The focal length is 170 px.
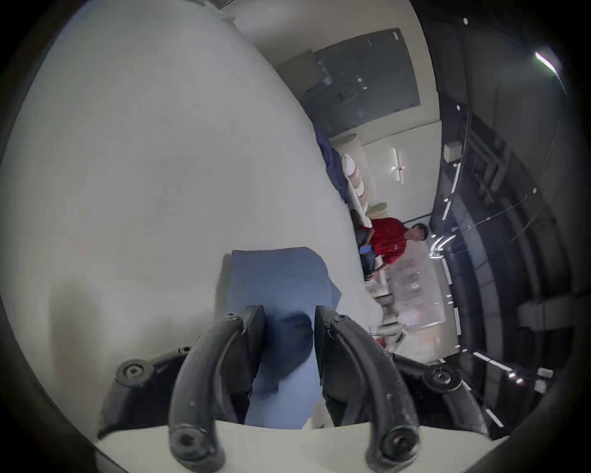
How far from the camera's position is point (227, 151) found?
0.188 m

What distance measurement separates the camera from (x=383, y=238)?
1.746m

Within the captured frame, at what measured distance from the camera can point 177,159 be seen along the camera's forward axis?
0.399ft

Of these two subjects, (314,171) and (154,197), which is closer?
(154,197)

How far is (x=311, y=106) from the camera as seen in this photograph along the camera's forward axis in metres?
2.205

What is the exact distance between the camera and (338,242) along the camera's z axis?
1.783 ft

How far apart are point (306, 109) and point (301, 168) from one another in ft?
8.414

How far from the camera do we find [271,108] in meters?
0.397

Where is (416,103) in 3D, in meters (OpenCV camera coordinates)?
(2.068, -2.287, 1.943)

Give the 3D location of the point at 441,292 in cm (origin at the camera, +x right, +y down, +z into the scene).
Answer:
(486.2, 183.7, 433.3)

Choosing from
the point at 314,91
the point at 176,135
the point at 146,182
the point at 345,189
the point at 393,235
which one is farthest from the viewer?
the point at 314,91

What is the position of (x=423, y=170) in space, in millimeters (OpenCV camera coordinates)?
(3016, -1576, 3249)

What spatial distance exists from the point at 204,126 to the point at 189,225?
130 mm

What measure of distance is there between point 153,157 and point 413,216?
20.387 ft

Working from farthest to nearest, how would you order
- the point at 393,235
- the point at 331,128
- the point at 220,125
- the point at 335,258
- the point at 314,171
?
the point at 331,128 > the point at 393,235 > the point at 314,171 > the point at 335,258 > the point at 220,125

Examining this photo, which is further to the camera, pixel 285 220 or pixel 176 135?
pixel 285 220

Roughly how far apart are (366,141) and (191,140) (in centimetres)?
339.9

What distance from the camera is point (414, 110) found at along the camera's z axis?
2070 millimetres

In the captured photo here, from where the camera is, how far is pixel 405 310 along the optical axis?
508.3cm

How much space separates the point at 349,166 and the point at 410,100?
1.699 m

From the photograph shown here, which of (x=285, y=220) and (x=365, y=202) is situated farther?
(x=365, y=202)

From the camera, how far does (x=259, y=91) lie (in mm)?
361

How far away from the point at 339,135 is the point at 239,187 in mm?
3150
